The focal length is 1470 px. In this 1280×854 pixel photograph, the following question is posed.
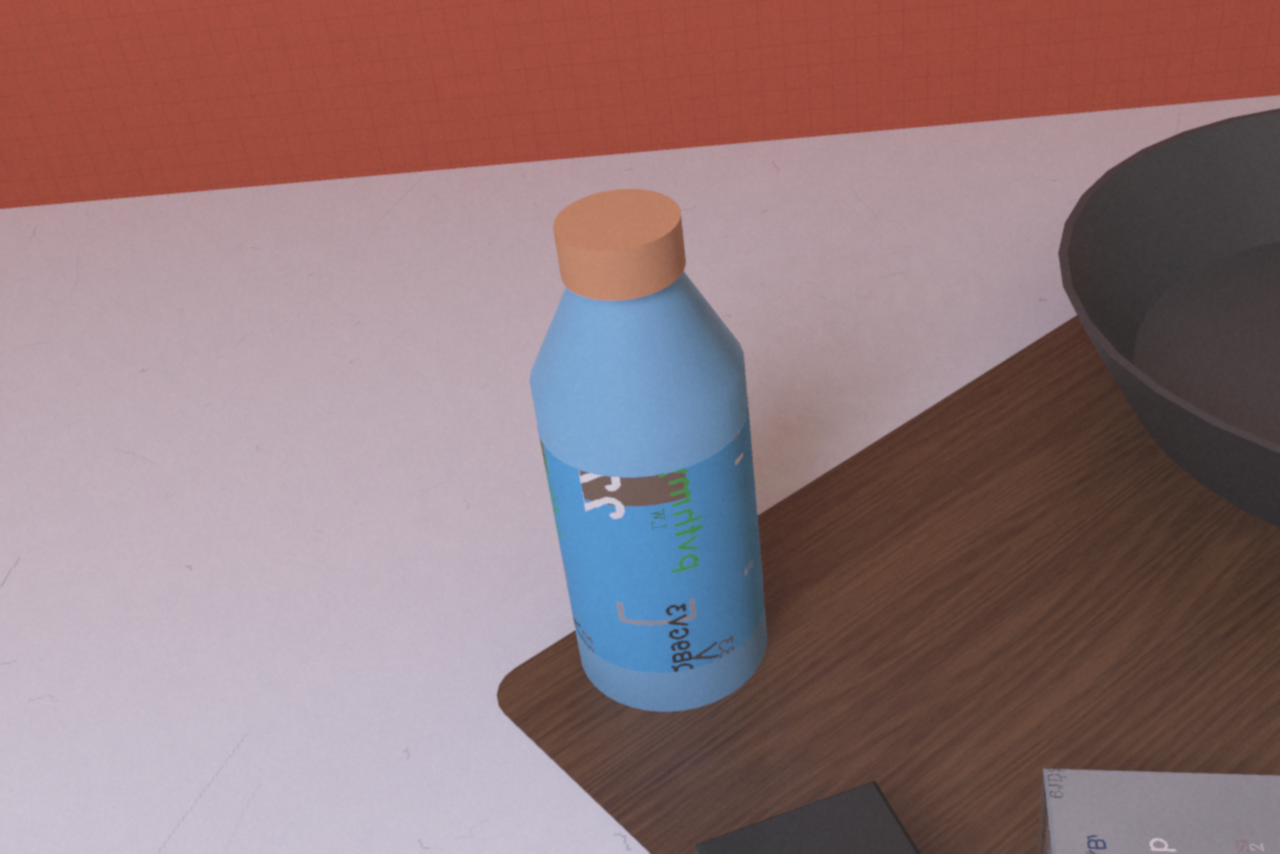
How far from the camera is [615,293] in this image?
1.103ft

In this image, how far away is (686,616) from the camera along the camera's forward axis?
0.38 metres

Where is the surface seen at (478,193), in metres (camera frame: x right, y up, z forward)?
(-0.074, 0.106, 0.669)

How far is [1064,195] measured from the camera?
1.995 feet

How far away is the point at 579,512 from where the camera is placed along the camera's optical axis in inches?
14.44

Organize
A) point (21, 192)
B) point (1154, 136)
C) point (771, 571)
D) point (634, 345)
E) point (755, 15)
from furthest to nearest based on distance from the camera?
point (21, 192), point (755, 15), point (1154, 136), point (771, 571), point (634, 345)

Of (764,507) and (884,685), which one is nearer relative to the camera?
(884,685)

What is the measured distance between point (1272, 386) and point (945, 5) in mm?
423

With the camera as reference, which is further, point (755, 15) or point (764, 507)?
point (755, 15)

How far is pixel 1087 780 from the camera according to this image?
330 millimetres

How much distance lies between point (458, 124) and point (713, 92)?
155 mm

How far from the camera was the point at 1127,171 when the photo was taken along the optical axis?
52.7cm

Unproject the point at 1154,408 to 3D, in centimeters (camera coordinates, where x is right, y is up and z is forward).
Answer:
(15.2, 0.5, 43.3)

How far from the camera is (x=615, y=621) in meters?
0.38

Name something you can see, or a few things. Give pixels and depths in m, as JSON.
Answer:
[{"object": "bottle", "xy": [649, 461], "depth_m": 0.350}]

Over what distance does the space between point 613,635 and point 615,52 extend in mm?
544

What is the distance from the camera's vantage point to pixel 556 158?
899 millimetres

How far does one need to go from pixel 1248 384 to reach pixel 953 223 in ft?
0.50
